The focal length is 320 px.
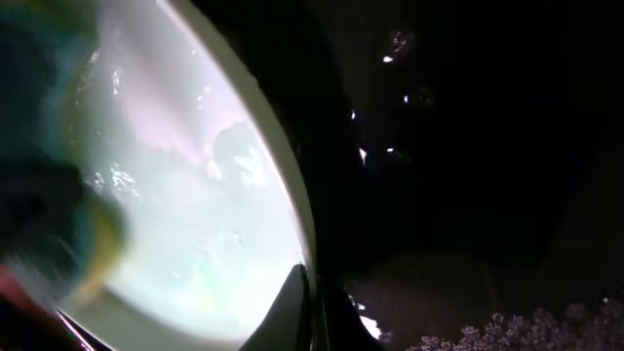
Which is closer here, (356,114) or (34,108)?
(356,114)

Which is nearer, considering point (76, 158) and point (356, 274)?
point (356, 274)

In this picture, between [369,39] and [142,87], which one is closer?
[369,39]

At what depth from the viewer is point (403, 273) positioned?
95mm

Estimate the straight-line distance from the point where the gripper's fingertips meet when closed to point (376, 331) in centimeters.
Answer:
3.5

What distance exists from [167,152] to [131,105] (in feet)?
0.07

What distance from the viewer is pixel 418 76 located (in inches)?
2.67

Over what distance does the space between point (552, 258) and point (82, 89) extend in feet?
0.52

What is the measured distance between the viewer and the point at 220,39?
84 millimetres

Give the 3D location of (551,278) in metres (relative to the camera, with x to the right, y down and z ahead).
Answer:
(0.060, 0.026, 0.078)

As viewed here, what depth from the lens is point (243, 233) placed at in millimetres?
117

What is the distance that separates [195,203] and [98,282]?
0.09 metres

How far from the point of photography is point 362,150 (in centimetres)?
8.1

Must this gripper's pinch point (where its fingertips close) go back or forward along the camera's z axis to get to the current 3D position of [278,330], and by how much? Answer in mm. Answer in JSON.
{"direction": "back", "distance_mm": 36}

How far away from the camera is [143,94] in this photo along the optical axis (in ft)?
0.35

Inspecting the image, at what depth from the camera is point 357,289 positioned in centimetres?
10.6

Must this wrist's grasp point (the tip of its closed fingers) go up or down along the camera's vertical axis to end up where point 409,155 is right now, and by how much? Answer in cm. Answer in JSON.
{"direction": "up", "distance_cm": 3.9}

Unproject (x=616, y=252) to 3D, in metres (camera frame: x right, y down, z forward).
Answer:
(0.068, 0.017, 0.069)

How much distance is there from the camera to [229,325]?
139 mm

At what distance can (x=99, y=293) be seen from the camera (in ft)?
0.53

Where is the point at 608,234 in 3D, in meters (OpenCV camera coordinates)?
(0.065, 0.013, 0.068)

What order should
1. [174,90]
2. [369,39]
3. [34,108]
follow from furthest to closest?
[34,108] > [174,90] > [369,39]

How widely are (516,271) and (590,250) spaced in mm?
16

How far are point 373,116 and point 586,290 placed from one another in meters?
0.07

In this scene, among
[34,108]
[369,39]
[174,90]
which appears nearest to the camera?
[369,39]

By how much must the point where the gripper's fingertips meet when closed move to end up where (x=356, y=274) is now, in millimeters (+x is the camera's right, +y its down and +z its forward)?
(15, -2, 8)

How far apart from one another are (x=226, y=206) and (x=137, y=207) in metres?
0.05
